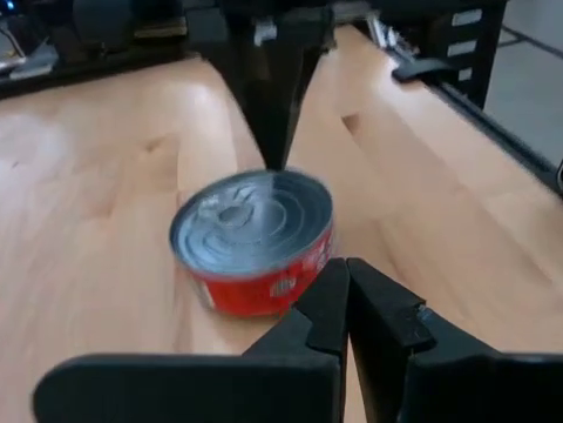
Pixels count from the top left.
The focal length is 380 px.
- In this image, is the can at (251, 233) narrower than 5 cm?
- No.
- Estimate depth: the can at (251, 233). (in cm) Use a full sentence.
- In camera coordinates, the can at (251, 233) has a depth of 18.7 cm.
